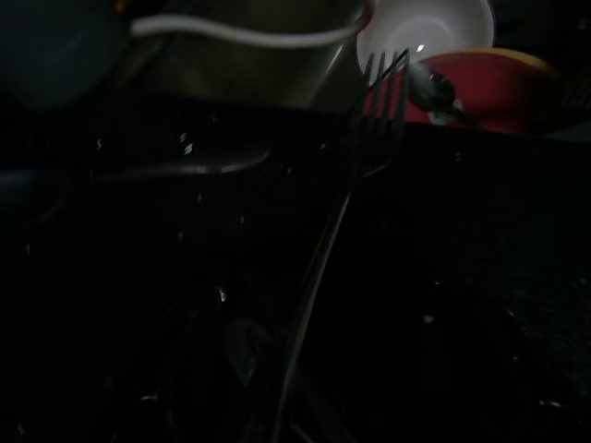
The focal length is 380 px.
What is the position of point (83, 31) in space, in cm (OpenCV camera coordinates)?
(-15.0, -13.3, 26.0)

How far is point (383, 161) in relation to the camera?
148 mm

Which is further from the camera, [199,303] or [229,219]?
[229,219]

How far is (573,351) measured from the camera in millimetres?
114

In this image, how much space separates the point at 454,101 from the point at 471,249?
240 millimetres

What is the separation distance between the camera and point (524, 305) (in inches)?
4.88

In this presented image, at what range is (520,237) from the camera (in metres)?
0.133

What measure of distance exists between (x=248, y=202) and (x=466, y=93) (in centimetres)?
26.1

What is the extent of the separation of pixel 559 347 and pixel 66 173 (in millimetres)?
256

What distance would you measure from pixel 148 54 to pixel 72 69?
2.52 inches

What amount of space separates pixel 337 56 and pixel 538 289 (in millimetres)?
385

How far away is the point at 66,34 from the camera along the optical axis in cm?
25.4

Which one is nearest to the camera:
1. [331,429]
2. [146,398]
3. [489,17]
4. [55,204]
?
[146,398]

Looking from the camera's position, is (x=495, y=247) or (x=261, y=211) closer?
(x=495, y=247)

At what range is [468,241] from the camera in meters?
0.137

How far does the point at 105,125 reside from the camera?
0.775 feet

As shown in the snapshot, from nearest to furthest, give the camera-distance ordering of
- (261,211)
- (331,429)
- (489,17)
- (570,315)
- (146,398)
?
(146,398) < (331,429) < (570,315) < (261,211) < (489,17)

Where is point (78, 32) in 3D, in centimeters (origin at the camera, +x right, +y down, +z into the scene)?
(-15.2, -13.1, 25.8)

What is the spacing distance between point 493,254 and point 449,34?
34.1 centimetres

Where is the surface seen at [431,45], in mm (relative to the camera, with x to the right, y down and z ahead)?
(146, -185, 390)

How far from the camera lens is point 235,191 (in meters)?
0.189

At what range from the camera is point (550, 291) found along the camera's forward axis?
0.123 meters

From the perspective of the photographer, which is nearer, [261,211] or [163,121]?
[261,211]
